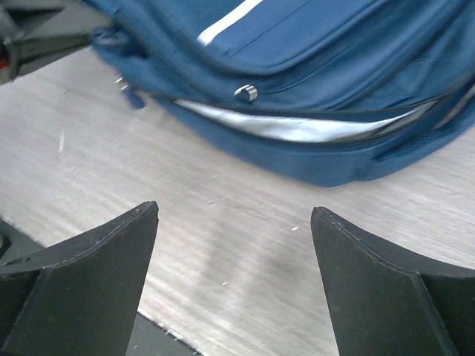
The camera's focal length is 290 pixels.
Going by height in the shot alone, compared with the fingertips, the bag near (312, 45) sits higher.
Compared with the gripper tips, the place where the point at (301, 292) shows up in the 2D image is lower.
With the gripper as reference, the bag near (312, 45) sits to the right.
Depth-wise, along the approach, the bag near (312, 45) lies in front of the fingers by 96 millimetres.
